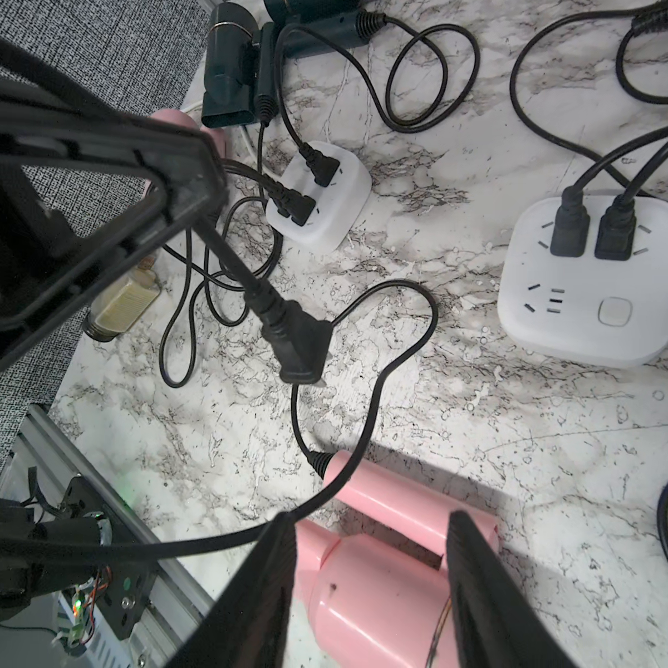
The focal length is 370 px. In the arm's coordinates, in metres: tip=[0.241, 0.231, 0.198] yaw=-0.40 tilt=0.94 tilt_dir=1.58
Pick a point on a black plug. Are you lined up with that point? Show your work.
Black plug: at (573, 219)
Spot straight below the gripper: (507, 503)
Gap right in the picture ≈ 0.066 m
Gap up in the picture ≈ 0.145 m
Picture right, in the arm's axes = (cos(yaw), sin(yaw)) = (cos(-0.40), sin(-0.40)) = (0.921, -0.389)
Picture up, in the arm's axes = (-sin(yaw), cos(yaw)) = (0.389, 0.921)
Move = gap right × picture right + gap up × picture up = 0.066 × (0.921, -0.389) + 0.145 × (0.389, 0.921) = (0.117, 0.108) m
New position = tip + move = (0.241, 0.231) + (0.117, 0.108) = (0.358, 0.339) m
Distance to move = √(0.117² + 0.108²) = 0.159 m
Lined up (within 0.02 m)? 0.159 ≥ 0.02, so no
